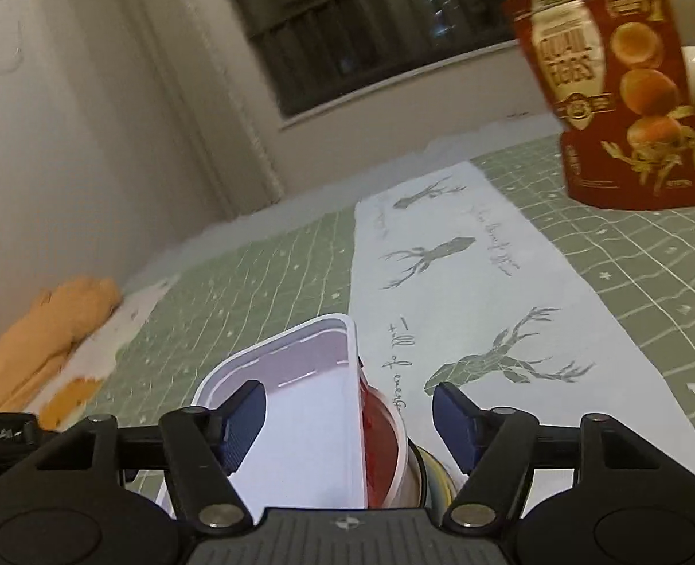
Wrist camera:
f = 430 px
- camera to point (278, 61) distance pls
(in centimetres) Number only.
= 209.6
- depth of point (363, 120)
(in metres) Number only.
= 2.106
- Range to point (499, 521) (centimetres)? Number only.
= 5.3
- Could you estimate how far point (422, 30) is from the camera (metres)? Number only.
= 1.937
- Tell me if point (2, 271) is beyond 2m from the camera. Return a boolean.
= false
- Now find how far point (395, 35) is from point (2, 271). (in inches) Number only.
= 81.5
